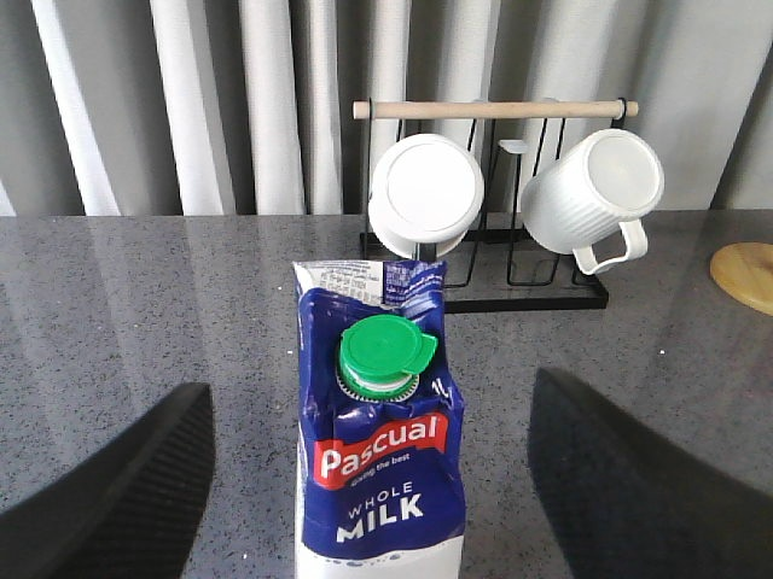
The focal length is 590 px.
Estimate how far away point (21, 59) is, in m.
0.597
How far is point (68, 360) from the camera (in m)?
0.472
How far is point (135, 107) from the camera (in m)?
0.621
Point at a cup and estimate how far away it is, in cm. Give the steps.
Pixel: (597, 192)
Opposite edges: (547, 247), (658, 162)
Size in the image = √((658 − 547)² + (247 − 162)²) = 140 px
Actual size ≈ 11.3 cm
Depth = focal length × actual size ÷ size in the image = 590 × 11.3 ÷ 140 = 47.6 cm
